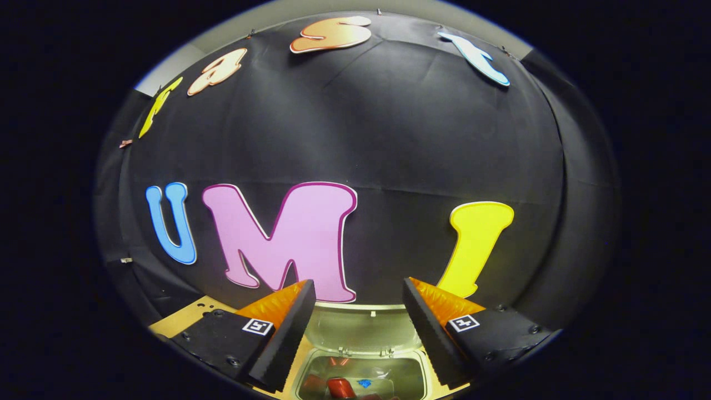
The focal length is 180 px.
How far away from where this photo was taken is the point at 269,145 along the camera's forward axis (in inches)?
10.46

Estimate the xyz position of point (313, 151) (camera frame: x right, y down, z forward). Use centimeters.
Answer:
(-6.7, -9.9, 26.7)

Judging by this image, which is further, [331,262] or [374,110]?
[331,262]

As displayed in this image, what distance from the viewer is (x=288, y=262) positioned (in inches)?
12.28

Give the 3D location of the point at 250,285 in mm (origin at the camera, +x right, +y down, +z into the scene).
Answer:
(-264, 225, 349)

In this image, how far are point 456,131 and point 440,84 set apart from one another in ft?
0.37

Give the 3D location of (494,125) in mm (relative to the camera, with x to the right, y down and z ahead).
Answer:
(269, -179, 231)

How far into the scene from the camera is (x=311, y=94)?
247 mm

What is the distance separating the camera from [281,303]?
0.310 feet

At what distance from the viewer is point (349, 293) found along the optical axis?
327 millimetres

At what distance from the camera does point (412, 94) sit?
0.774 ft

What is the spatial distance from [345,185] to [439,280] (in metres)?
0.29

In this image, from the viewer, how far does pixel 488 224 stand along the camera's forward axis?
0.870 feet

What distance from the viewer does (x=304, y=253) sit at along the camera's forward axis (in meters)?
0.30

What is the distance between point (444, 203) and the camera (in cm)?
27.0

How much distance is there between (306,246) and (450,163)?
0.29 metres

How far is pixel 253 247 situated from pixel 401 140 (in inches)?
13.97

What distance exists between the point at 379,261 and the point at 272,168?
0.26 metres

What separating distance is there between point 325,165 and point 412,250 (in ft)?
0.72

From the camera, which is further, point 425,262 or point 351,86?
point 425,262
